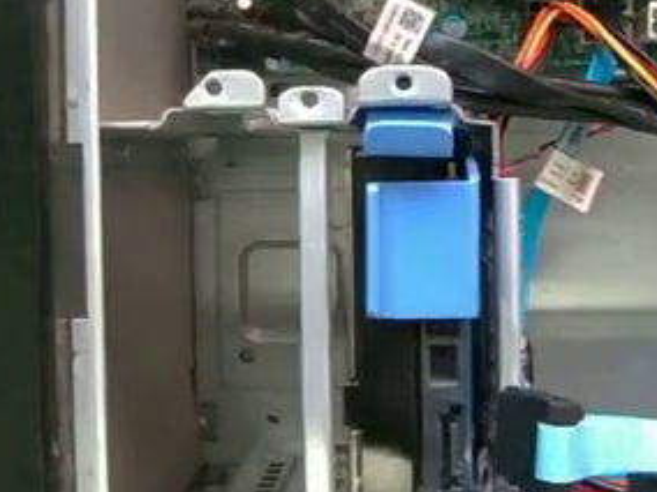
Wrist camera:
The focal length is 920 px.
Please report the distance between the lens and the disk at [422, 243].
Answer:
17.2 centimetres.
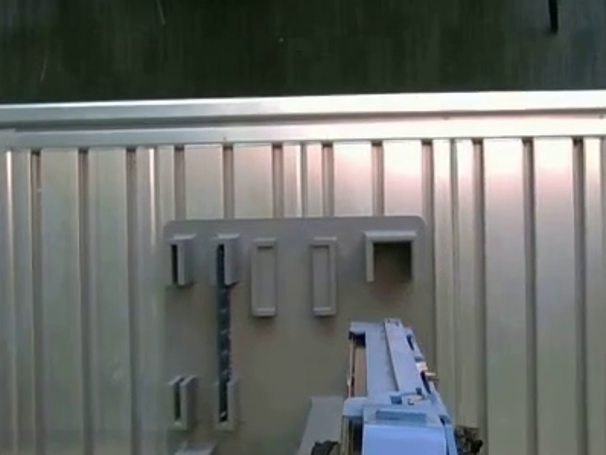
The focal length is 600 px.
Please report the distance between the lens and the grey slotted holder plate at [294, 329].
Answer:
47.5 centimetres.
